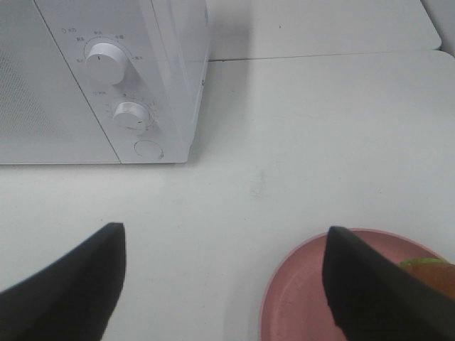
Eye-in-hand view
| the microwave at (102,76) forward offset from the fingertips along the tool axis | 25.4 cm |
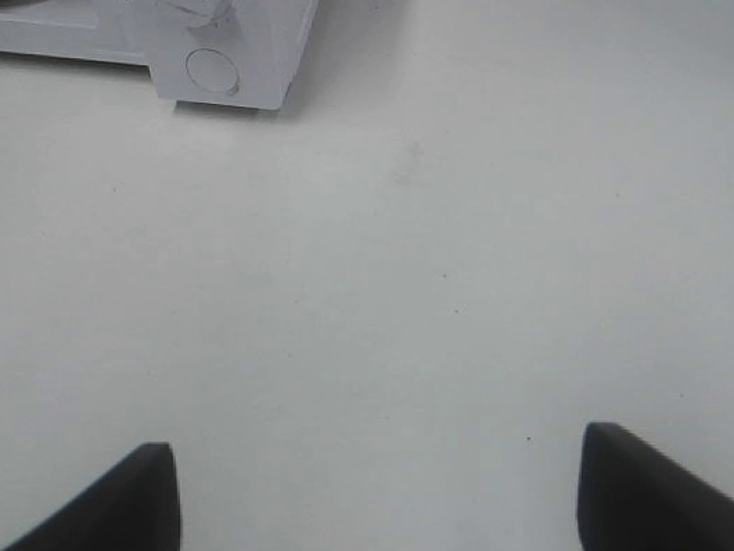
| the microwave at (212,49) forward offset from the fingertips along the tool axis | 39.1 cm |
